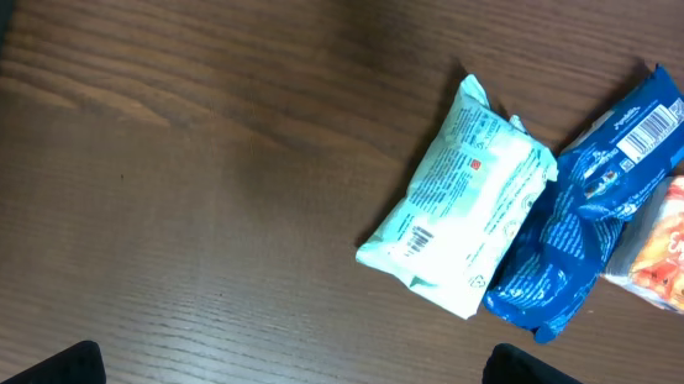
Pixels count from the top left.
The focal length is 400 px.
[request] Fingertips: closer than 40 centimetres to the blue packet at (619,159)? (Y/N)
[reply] Y
